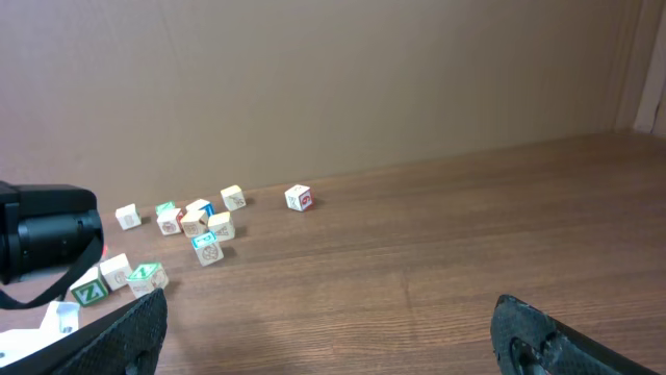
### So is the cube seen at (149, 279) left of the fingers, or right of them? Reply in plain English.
Looks like left.

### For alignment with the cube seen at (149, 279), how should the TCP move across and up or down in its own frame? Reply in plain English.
Move 21.5 cm to the left and 19.3 cm down.

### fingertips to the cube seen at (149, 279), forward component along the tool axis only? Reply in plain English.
Something like 24.2 cm.

